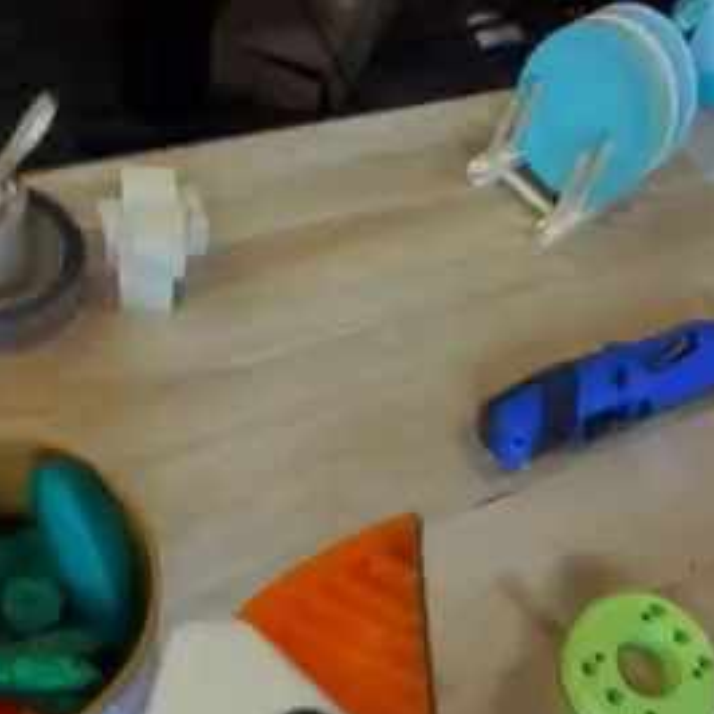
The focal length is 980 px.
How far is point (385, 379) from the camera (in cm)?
60.4
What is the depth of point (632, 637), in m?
0.535
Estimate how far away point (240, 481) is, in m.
0.546
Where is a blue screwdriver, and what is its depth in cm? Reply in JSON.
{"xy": [610, 387], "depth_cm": 59.3}
